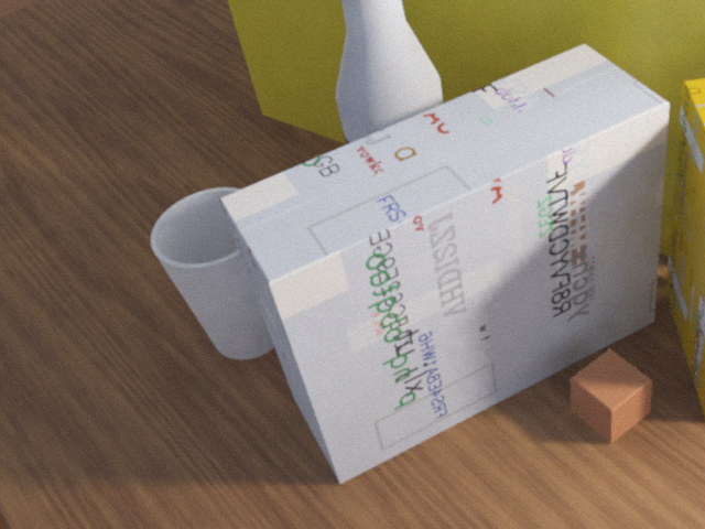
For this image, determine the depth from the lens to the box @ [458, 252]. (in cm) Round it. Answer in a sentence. It's roughly 43 cm from the lens.
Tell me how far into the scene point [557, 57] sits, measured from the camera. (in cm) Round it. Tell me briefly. Somewhere near 47 cm.
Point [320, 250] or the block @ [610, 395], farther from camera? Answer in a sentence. The block @ [610, 395] is further away.
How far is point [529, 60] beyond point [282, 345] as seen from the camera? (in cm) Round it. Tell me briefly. By about 8 cm.
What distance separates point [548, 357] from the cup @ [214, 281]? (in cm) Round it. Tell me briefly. Somewhere around 19 cm.
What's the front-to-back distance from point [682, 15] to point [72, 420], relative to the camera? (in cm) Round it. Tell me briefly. Around 11 cm, I think.
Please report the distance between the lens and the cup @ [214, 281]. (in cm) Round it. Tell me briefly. 52 cm or so.
